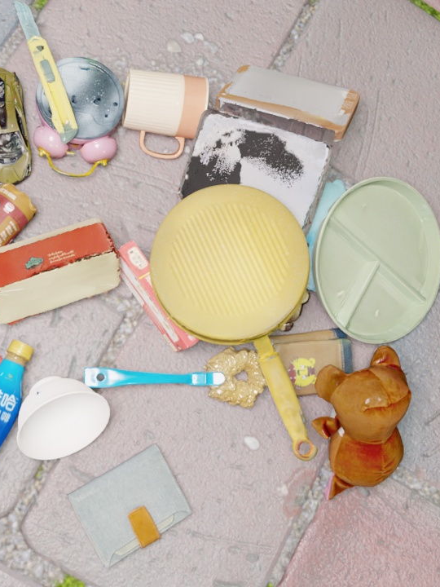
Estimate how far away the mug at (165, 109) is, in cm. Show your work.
Edge pixels: (164, 72), (164, 159)
Real span ≈ 11.9 cm
Span in the image = 159 - 72 = 87 px
Focal length ≈ 750 px
Distance from the camera = focal length * real span / span in the image = 750 * 11.9 / 87 = 102.6 cm
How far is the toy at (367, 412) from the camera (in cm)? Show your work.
Edge pixels: (379, 346), (379, 484)
Real span ≈ 17.8 cm
Span in the image = 484 - 346 = 138 px
Distance from the camera = focal length * real span / span in the image = 750 * 17.8 / 138 = 96.7 cm
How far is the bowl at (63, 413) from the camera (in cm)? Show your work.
Edge pixels: (17, 418), (110, 418)
Real span ≈ 11.4 cm
Span in the image = 110 - 17 = 93 px
Distance from the camera = focal length * real span / span in the image = 750 * 11.4 / 93 = 91.9 cm
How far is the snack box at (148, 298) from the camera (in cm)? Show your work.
Edge pixels: (120, 246), (185, 349)
Real span ≈ 15.8 cm
Span in the image = sqrt((185 - 120)^2 + (349 - 246)^2) = 122 px
Distance from the camera = focal length * real span / span in the image = 750 * 15.8 / 122 = 97.1 cm
